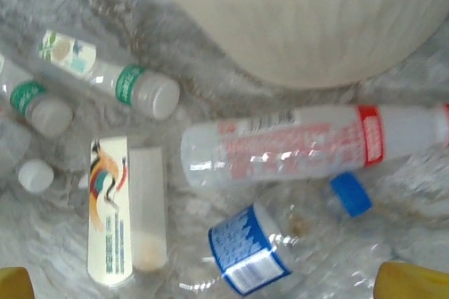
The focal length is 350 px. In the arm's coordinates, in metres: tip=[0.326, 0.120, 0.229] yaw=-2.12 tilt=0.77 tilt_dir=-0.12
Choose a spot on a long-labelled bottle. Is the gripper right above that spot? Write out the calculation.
Long-labelled bottle: at (124, 222)
Going straight down, the gripper lands at: (293, 253)
Gap right in the picture ≈ -0.127 m
Gap up in the picture ≈ 0.025 m
Picture right, in the arm's axes = (cos(yaw), sin(yaw)) = (cos(-2.12), sin(-2.12)) = (-0.522, -0.853)
Picture up, in the arm's axes = (-sin(yaw), cos(yaw)) = (0.853, -0.522)
Move = gap right × picture right + gap up × picture up = -0.127 × (-0.522, -0.853) + 0.025 × (0.853, -0.522) = (0.088, 0.095) m
Goal = tip + move = (0.326, 0.120) + (0.088, 0.095) = (0.414, 0.215) m
Length of the move = √(0.088² + 0.095²) = 0.129 m
Lined up (within 0.02 m)? 0.129 ≥ 0.02, so no
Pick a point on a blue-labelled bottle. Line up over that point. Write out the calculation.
Blue-labelled bottle: at (249, 248)
Going straight down, the gripper lands at: (293, 253)
Gap right in the picture ≈ -0.027 m
Gap up in the picture ≈ 0.004 m
Picture right, in the arm's axes = (cos(yaw), sin(yaw)) = (cos(-2.12), sin(-2.12)) = (-0.522, -0.853)
Picture up, in the arm's axes = (-sin(yaw), cos(yaw)) = (0.853, -0.522)
Move = gap right × picture right + gap up × picture up = -0.027 × (-0.522, -0.853) + 0.004 × (0.853, -0.522) = (0.018, 0.021) m
Goal = tip + move = (0.326, 0.120) + (0.018, 0.021) = (0.344, 0.141) m
Length of the move = √(0.018² + 0.021²) = 0.028 m
Already lined up (within 0.02 m)? 0.028 ≥ 0.02, so no
